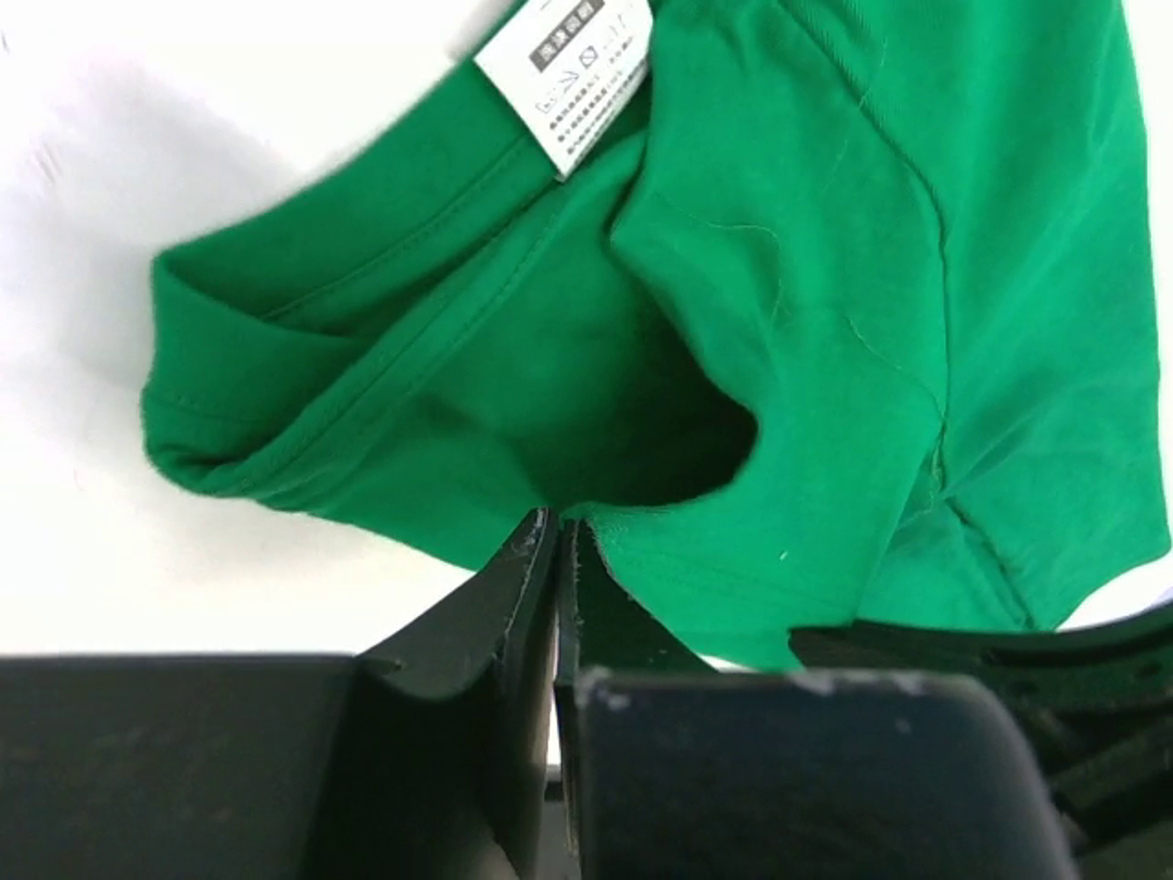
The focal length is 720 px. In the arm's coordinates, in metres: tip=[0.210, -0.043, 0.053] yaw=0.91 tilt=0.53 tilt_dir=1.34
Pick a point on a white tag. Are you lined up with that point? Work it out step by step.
White tag: at (565, 66)
Spot straight below the gripper: (492, 432)
Error right in the image ~ 0.021 m
Error up in the image ~ 0.079 m
Image right, in the arm's axes = (cos(yaw), sin(yaw)) = (cos(0.91), sin(0.91)) = (0.614, 0.790)
Image up, in the arm's axes = (-sin(yaw), cos(yaw)) = (-0.790, 0.614)
Move = error right * image right + error up * image up = 0.021 * (0.614, 0.790) + 0.079 * (-0.790, 0.614) = (-0.050, 0.065) m
Goal = tip + move = (0.210, -0.043) + (-0.050, 0.065) = (0.160, 0.022) m
Distance to move = sqrt((-0.050)**2 + 0.065**2) = 0.082 m
Lined up (within 0.02 m)? 0.082 >= 0.02, so no
